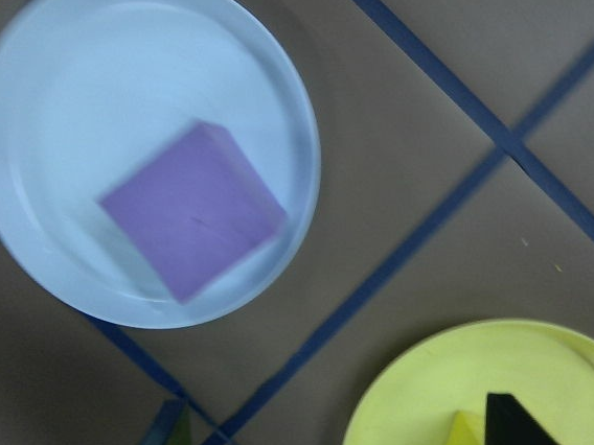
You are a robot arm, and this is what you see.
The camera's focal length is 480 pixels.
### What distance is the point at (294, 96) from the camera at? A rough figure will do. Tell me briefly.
The depth is 0.27 m.

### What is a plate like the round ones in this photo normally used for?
Serving food

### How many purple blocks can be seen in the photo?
One

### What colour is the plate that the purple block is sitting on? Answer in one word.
Blue

